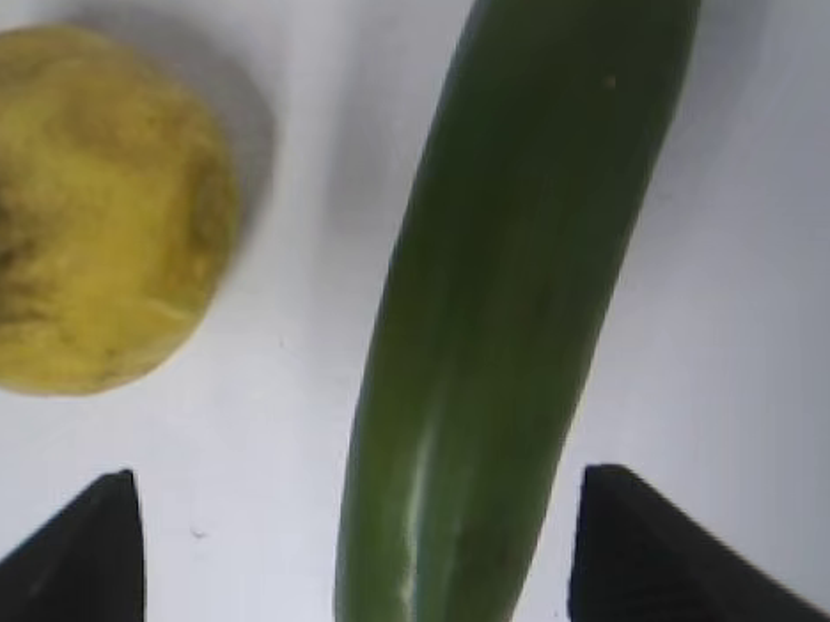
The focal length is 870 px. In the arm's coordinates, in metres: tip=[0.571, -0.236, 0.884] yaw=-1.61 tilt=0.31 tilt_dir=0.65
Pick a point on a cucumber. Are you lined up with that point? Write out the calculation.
Cucumber: pixel (563, 84)
Spot straight below the gripper: (399, 430)
Gap right in the image ≈ 0.028 m
Gap up in the image ≈ 0.064 m
Image right, in the arm's axes = (cos(yaw), sin(yaw)) = (cos(-1.61), sin(-1.61)) = (-0.039, -0.999)
Image up, in the arm's axes = (-sin(yaw), cos(yaw)) = (0.999, -0.039)
Move = gap right × image right + gap up × image up = 0.028 × (-0.039, -0.999) + 0.064 × (0.999, -0.039) = (0.063, -0.030) m
Goal = tip + move = (0.571, -0.236) + (0.063, -0.030) = (0.634, -0.266) m
Distance to move = √(0.063² + (-0.030)²) = 0.070 m
Lined up (within 0.02 m)? 0.070 ≥ 0.02, so no
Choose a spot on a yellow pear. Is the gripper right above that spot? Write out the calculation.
Yellow pear: pixel (38, 243)
Spot straight below the gripper: (399, 430)
Gap right in the image ≈ -0.059 m
Gap up in the image ≈ 0.037 m
Image right, in the arm's axes = (cos(yaw), sin(yaw)) = (cos(-1.61), sin(-1.61)) = (-0.039, -0.999)
Image up, in the arm's axes = (-sin(yaw), cos(yaw)) = (0.999, -0.039)
Move = gap right × image right + gap up × image up = -0.059 × (-0.039, -0.999) + 0.037 × (0.999, -0.039) = (0.039, 0.057) m
Goal = tip + move = (0.571, -0.236) + (0.039, 0.057) = (0.610, -0.179) m
Distance to move = √(0.039² + 0.057²) = 0.069 m
Lined up (within 0.02 m)? 0.069 ≥ 0.02, so no
